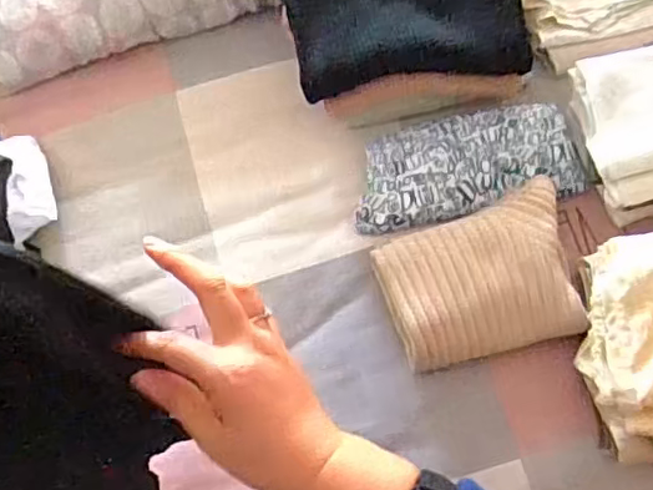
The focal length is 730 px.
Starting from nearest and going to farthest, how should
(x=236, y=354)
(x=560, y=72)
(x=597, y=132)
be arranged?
(x=236, y=354)
(x=597, y=132)
(x=560, y=72)

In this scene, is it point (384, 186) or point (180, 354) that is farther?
point (384, 186)

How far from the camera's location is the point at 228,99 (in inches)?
40.27

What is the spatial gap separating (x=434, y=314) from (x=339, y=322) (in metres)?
0.12

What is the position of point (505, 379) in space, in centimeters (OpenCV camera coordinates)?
(21.3, 16.0, 84.8)

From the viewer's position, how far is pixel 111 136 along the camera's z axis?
1022mm

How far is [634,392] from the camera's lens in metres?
0.75

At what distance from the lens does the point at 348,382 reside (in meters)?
0.88

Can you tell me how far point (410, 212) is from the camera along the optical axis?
919 millimetres

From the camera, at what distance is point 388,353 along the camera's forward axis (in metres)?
0.87

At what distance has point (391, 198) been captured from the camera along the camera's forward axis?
92.4 centimetres

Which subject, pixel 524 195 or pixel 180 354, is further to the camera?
pixel 524 195

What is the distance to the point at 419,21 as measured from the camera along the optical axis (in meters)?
0.92

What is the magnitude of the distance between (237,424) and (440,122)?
2.093 feet

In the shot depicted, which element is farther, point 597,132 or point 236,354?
point 597,132

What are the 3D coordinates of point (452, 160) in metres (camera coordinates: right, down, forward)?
(0.163, -0.106, 0.929)

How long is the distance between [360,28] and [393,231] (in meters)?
0.25

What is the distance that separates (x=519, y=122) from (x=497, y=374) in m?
0.33

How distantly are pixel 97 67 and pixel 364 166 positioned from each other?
40.7 cm

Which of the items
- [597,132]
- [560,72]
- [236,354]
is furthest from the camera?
[560,72]

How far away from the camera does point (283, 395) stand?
0.40m

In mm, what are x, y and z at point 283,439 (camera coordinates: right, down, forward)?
(-22, 106, 393)

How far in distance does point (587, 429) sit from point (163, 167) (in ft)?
2.07
